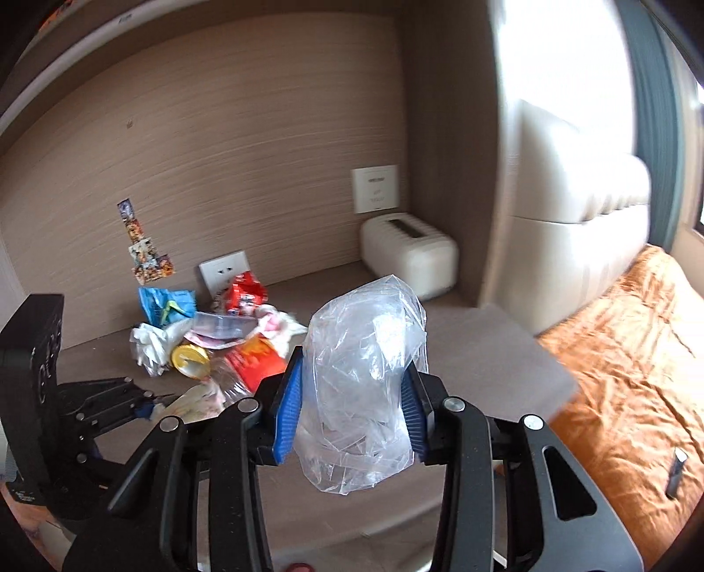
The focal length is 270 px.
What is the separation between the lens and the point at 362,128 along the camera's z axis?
1.327 feet

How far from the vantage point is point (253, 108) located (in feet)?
1.080

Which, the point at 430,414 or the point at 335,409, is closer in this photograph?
the point at 430,414

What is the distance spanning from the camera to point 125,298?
392 mm

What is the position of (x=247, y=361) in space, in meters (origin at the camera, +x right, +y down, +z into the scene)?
(-0.119, 0.084, 0.288)

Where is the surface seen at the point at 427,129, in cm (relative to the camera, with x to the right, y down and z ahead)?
(12.5, -26.1, 37.5)

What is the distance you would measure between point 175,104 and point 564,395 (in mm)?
678

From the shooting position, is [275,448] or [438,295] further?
[438,295]

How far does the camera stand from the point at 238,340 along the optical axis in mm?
326

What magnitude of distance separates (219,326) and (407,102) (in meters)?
0.470

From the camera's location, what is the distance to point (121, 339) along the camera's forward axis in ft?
1.293

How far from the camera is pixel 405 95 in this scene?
387mm

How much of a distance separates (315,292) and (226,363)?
215 mm

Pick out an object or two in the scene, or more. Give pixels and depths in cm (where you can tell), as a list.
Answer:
- brown desk (484, 352): 32.2 cm
- cream toaster (409, 260): 37.6 cm
- clear plastic bag (365, 387)

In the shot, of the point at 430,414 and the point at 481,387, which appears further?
the point at 481,387

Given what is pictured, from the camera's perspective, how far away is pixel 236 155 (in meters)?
0.359

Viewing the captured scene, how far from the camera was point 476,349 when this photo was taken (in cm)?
32.7

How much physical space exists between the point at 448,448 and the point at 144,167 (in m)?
0.492
